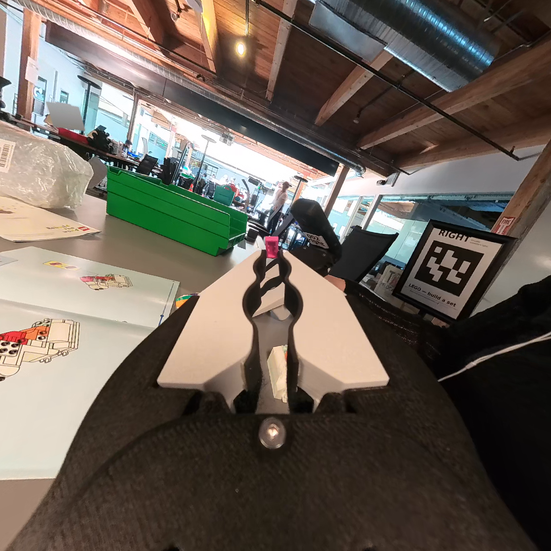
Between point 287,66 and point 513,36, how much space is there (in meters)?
3.283

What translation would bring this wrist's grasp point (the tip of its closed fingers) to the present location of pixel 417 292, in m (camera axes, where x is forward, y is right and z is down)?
(0.706, 0.527, 0.078)

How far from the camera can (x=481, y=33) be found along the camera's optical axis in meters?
1.835

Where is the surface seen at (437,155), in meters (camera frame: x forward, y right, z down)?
(4.736, 3.324, -2.449)

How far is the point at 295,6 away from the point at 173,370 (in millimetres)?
3931

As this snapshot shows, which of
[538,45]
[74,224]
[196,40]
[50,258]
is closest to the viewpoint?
[50,258]

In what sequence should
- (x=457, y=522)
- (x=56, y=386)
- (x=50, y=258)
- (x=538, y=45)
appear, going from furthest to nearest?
(x=538, y=45)
(x=50, y=258)
(x=56, y=386)
(x=457, y=522)

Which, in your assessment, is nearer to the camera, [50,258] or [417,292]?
[50,258]

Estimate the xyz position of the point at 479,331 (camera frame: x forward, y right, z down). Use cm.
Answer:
(32.7, 28.8, 7.9)

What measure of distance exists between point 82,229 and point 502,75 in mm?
4127

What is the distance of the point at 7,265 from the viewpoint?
21.6 centimetres

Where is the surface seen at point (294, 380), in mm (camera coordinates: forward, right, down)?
(212, 17, 96)

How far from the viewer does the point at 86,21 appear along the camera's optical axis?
4.496 meters

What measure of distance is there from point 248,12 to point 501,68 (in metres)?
3.451

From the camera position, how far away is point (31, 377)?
5.20 inches

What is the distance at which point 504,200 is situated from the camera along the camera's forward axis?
349.0 centimetres

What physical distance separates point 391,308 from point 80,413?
0.413 m

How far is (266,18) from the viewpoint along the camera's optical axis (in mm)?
3490

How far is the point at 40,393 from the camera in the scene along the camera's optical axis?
0.128 meters

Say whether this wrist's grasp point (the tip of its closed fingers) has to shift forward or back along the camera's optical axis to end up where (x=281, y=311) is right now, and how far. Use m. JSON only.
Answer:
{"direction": "forward", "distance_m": 0.179}

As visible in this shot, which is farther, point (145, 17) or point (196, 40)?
point (196, 40)

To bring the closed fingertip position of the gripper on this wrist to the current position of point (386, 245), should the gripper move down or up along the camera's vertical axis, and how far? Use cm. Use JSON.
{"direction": "up", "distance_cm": 9.9}

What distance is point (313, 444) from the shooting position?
4.8cm

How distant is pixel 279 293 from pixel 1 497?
252mm

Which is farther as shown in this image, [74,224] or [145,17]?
[145,17]

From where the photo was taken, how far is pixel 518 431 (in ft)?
0.646

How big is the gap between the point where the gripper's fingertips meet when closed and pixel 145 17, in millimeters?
6465
